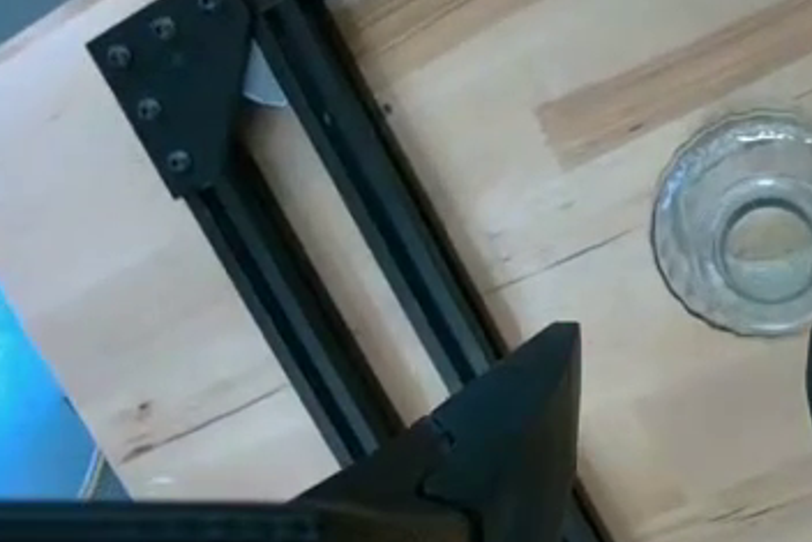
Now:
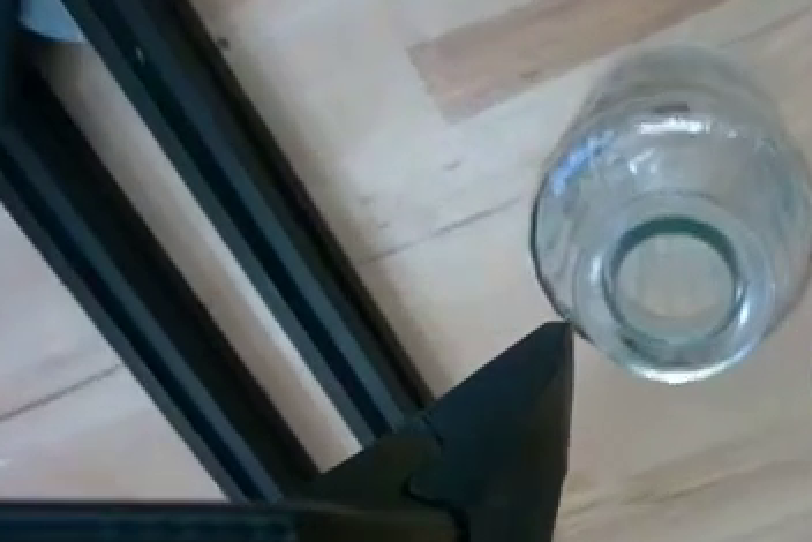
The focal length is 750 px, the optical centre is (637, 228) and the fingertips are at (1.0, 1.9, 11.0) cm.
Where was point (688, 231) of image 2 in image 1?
[780, 207]
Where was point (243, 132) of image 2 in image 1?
[401, 180]
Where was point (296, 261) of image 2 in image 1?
[440, 289]
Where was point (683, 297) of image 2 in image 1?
[779, 256]
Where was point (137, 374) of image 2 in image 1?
[300, 394]
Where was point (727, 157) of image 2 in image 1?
[807, 156]
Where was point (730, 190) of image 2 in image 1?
out of view
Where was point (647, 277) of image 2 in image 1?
[748, 244]
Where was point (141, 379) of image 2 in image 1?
[303, 399]
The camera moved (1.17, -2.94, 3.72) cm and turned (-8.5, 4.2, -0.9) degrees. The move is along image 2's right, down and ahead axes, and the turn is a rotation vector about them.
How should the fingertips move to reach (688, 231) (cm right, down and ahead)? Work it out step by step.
Match in image 1: (780, 207)
Lens distortion: small
With the camera's turn undone = (780, 207) rotated by (8.5, -4.2, 0.9) degrees = (727, 97)
Shift in y = 97 - 231 = -134 px
Pixels from centre = 97 - 228 = -131 px
Depth = (focal length * move down - pixels from centre * move ahead) / shift = (750 * (-2.94) - (-131) * 3.72) / (-134) = (-2205 - (-487.32)) / (-134) = -1717.68 / (-134) = 12.8 cm
Right of the camera = (x - centre x) * depth / focal length = (688 - 637) * 12.8 / 750 = 0.9 cm
Down from the camera = (y - centre y) * depth / focal length = (231 - 228) * 12.8 / 750 = 0.1 cm
From the fingertips = (right, down, depth) - fingertips = (0.9, 0.1, 12.8) - (1.0, 1.9, 11.0) = (-0.1, -1.8, 1.8) cm
Between the fingers? no
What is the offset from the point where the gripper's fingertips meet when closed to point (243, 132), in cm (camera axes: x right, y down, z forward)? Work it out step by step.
Match in image 1: (401, 180)
Lens distortion: small
With the camera's turn undone = (401, 180) rotated by (8.5, -4.2, 0.9) degrees = (335, 59)
Shift in x = 335 - 243 = 92 px
Pixels from centre = 335 - 637 = -302 px
Depth = (focal length * move right - pixels from centre * move ahead) / shift = (750 * 1.17 - (-302) * 3.72) / 92 = (877.5 - (-1123.44)) / 92 = 2000.94 / 92 = 21.7 cm
Right of the camera = (x - centre x) * depth / focal length = (243 - 637) * 21.7 / 750 = -11.4 cm
Down from the camera = (y - centre y) * depth / focal length = (132 - 228) * 21.7 / 750 = -2.8 cm
From the fingertips = (right, down, depth) - fingertips = (-11.4, -2.8, 21.7) - (1.0, 1.9, 11.0) = (-12.4, -4.7, 10.7) cm
Between the fingers? no
